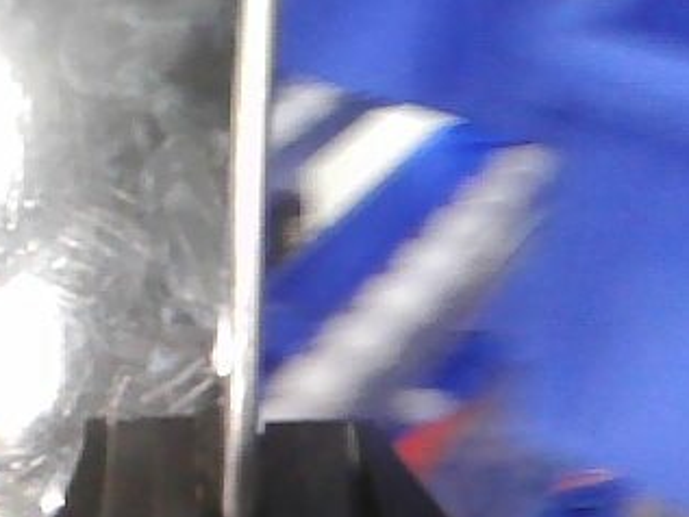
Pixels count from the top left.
Give me the depth of the spot at (251, 40). Give it in cm. Answer: 14.5
The spot at (5, 222) — depth (cm)? Answer: 15.3
Along the viewing direction, how far away is the spot at (570, 38) (cm)? Answer: 30.6
What's the z-distance of the spot at (85, 166) from the camera (cm)? Answer: 14.9
Determine whether the spot at (372, 392) is positioned farther from the camera than the spot at (185, 337). Answer: Yes
What's the distance to the spot at (1, 185) from the camera position (cm)? Answer: 15.3
